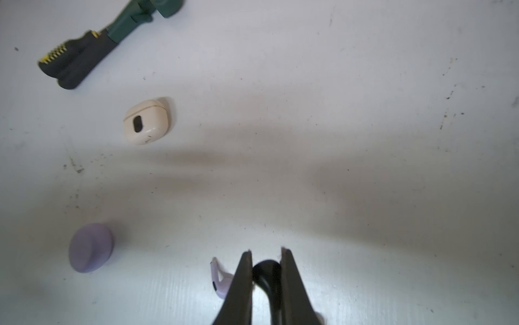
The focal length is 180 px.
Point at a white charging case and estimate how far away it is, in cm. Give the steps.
Pixel: (145, 122)
Edge pixels: (124, 131), (166, 113)
Apparent span = √((166 - 124)² + (131 - 113)²) = 46 px
Actual span ≈ 5.3 cm
Depth = focal length · actual span / apparent span = 180 · 5.3 / 46 = 20.7 cm
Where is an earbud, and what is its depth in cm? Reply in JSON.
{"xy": [220, 285], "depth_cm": 17.0}
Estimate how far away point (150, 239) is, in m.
0.207
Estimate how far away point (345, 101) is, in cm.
18.3
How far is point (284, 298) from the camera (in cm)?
6.8
